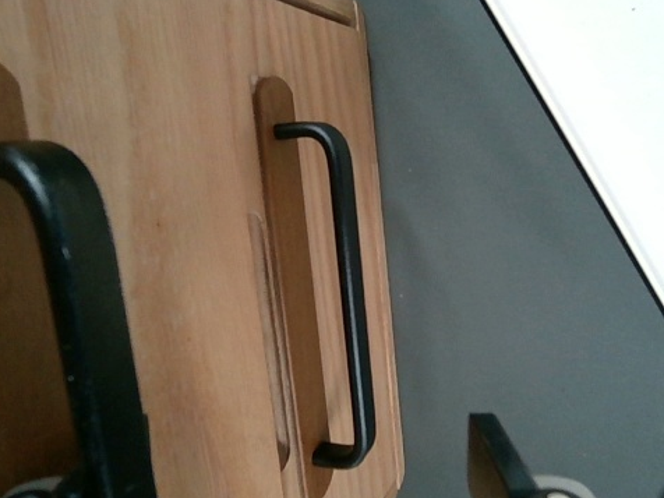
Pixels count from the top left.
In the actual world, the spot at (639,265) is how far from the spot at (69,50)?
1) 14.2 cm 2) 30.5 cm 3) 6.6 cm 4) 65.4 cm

2

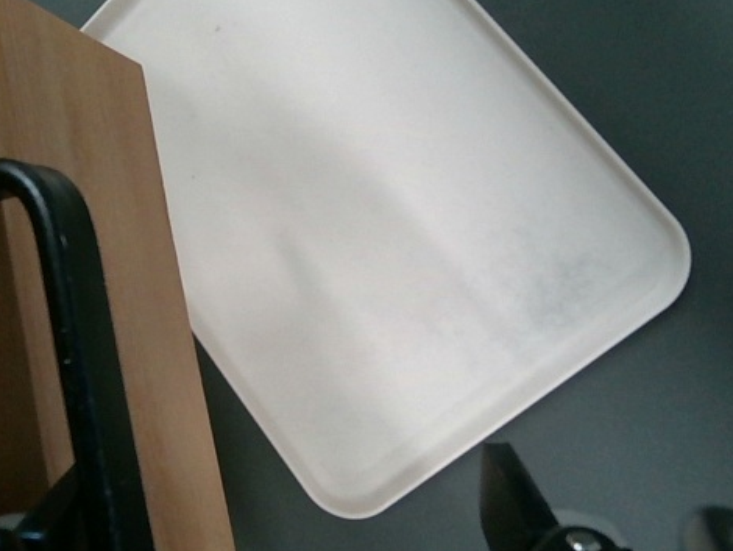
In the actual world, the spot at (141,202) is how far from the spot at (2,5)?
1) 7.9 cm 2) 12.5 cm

1

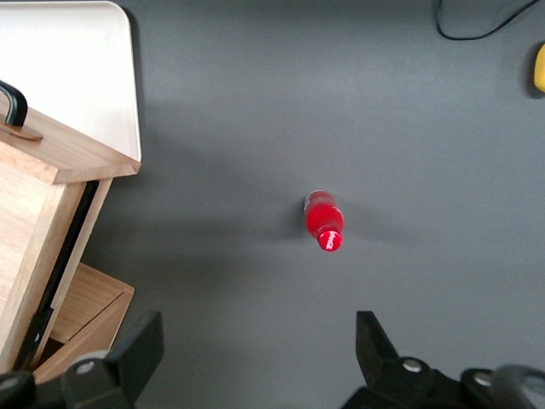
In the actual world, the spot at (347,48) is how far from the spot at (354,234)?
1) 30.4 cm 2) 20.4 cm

1

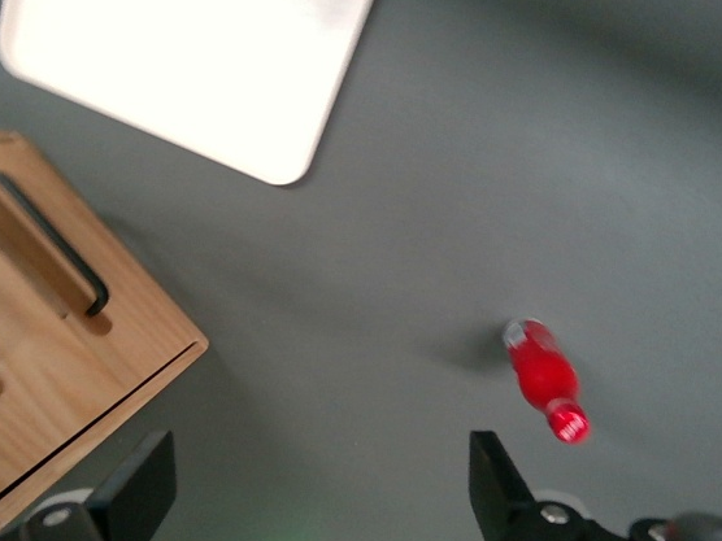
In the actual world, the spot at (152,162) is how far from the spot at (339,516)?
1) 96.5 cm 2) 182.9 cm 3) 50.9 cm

3

